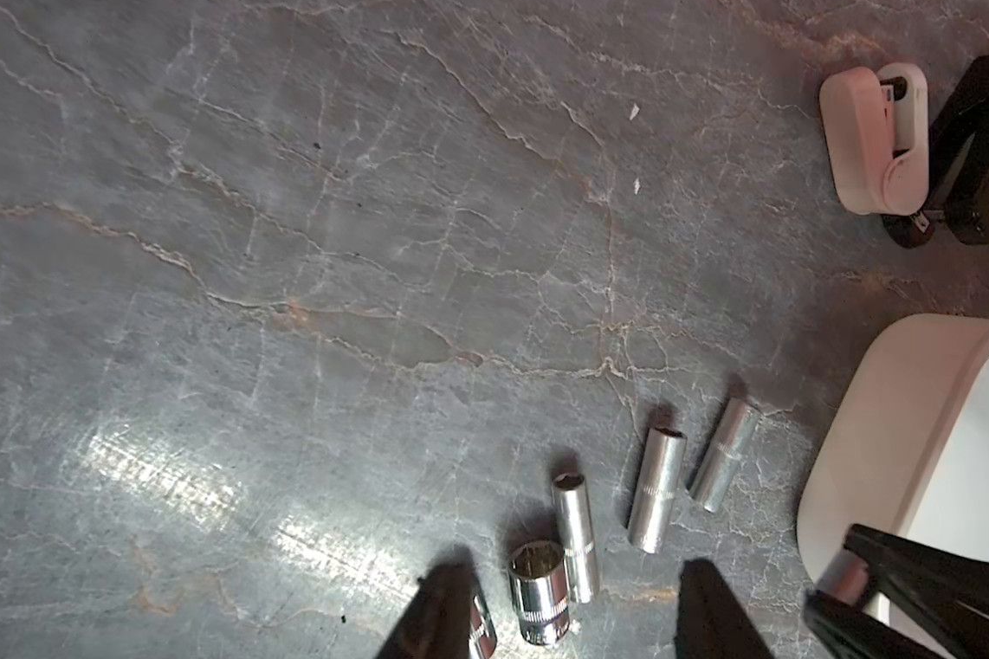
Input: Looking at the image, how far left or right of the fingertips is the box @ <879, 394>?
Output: right: 0.144 m
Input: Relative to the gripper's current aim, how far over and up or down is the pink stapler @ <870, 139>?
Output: right: 0.135 m; up: 0.014 m
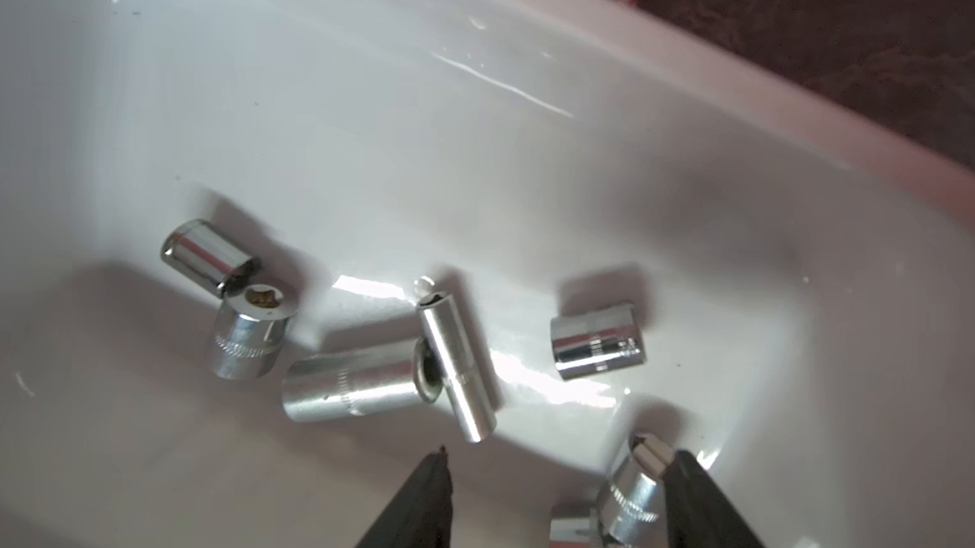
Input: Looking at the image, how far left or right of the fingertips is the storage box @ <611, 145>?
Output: right: 0.016 m
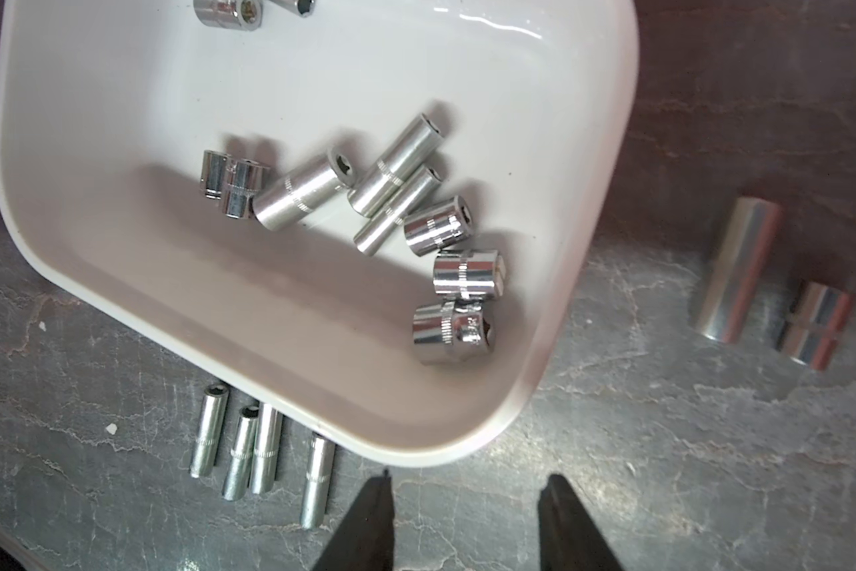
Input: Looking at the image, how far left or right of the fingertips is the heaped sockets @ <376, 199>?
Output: left: 0.039 m
